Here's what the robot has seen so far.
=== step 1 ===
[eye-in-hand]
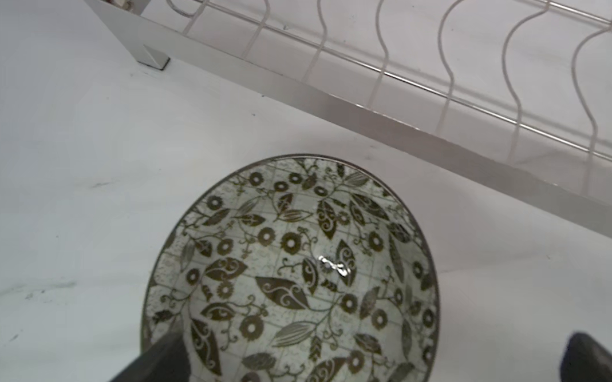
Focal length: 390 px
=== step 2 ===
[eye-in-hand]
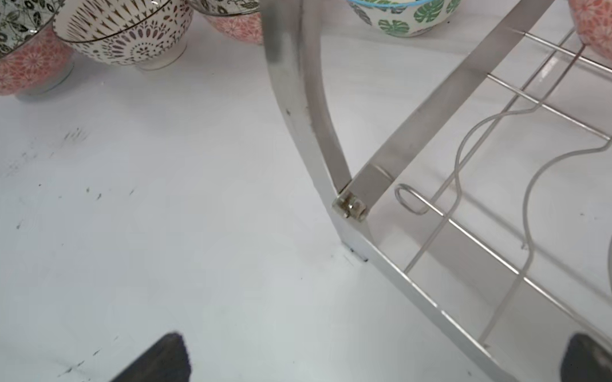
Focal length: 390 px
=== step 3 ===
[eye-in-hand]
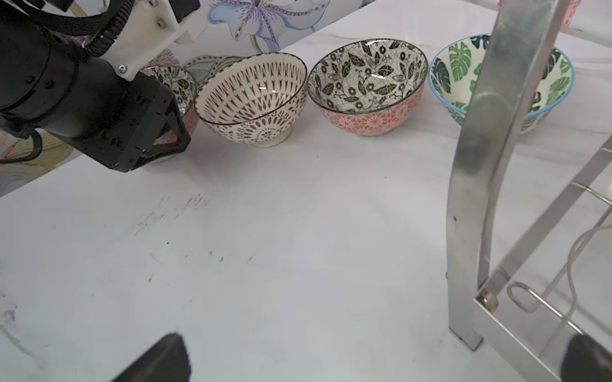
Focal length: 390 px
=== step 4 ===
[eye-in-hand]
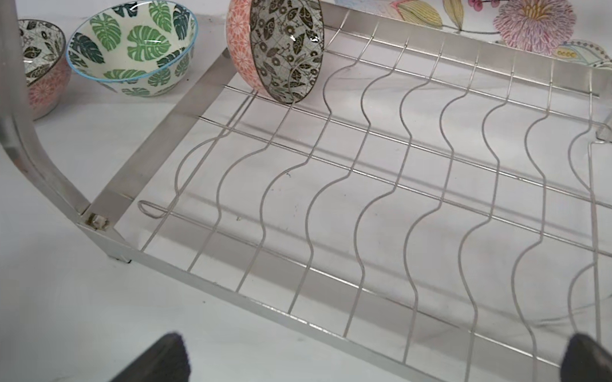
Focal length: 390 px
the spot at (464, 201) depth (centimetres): 32.1
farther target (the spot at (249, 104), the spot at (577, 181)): spot at (249, 104)
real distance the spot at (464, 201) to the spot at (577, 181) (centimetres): 11.4
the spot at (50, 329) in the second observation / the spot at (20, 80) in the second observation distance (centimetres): 20.0
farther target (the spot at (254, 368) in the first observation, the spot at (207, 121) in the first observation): spot at (207, 121) in the first observation
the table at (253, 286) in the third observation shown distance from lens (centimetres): 31.1
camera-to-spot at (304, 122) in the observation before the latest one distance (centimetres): 42.0
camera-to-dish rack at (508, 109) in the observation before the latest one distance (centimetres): 12.7
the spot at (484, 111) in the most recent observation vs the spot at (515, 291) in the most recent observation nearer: spot at (515, 291) in the most recent observation
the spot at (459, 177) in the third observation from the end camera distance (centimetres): 22.0
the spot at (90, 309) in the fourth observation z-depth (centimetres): 32.8
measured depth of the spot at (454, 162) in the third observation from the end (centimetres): 22.4
